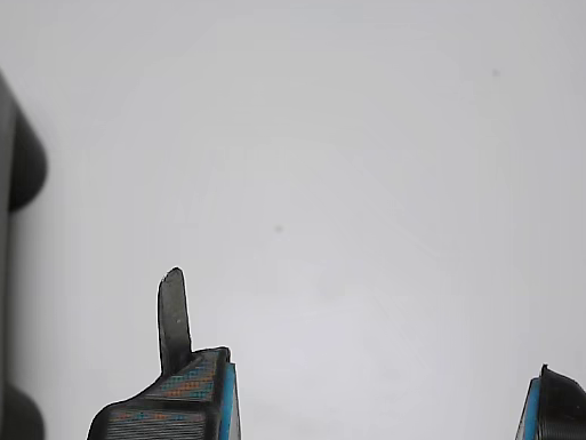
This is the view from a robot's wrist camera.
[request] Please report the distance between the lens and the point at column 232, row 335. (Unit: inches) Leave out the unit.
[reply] 11.5
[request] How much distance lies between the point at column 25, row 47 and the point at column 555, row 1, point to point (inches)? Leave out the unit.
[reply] 10.3
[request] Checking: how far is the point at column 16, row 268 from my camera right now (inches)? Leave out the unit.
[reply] 12.1
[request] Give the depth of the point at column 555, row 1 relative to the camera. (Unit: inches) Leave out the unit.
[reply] 13.9
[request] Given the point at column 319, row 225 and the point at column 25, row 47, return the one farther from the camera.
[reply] point at column 25, row 47
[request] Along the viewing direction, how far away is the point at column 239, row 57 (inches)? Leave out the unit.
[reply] 13.6
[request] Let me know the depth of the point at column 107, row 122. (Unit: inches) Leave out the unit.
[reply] 13.2
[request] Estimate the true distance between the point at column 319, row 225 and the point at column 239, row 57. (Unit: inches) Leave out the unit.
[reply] 3.5
